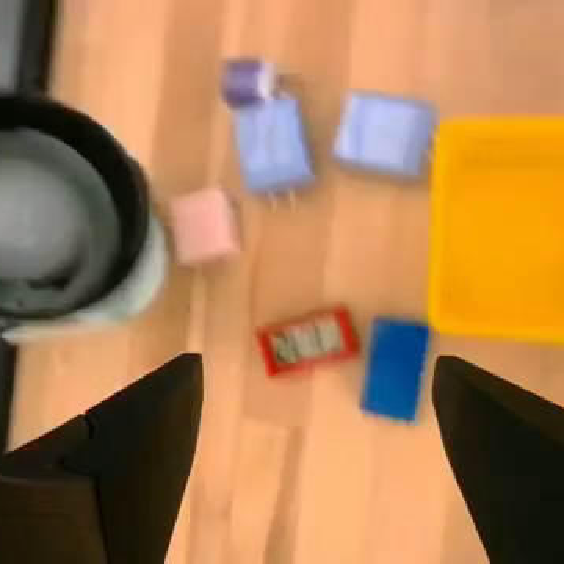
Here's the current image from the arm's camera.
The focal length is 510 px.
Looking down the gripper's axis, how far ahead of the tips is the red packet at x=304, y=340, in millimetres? 206 mm.
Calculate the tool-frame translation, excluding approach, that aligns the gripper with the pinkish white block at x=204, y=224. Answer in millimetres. Left: 55 mm, down: 22 mm.
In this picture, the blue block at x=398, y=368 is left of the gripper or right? Right.
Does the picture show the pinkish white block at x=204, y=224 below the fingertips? No.
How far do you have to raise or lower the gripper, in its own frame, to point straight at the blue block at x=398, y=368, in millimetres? Down: 100 mm.
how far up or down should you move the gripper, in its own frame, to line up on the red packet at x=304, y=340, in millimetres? Down: 92 mm.
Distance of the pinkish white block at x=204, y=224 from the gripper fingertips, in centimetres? 24.6 cm.
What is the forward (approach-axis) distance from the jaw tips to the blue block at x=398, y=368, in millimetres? 182 mm.
